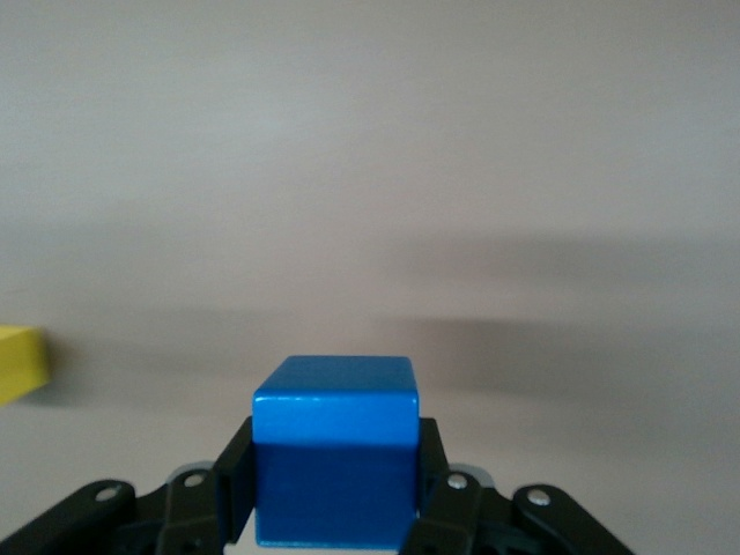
1. At which pixel can you see the yellow cube, and how far away, in centimetres? (Use "NOT_FOUND" if it's out of view.)
22,362, 33.7 centimetres
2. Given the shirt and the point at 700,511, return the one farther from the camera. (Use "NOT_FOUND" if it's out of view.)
NOT_FOUND
3. Locate a blue block and estimate the distance from the camera (centimetres). (Use "NOT_FOUND" if it's out of view.)
337,464, 13.6 centimetres
4. Along the viewing direction, how far away is the point at 168,100 (centimetres)?
30.5 centimetres
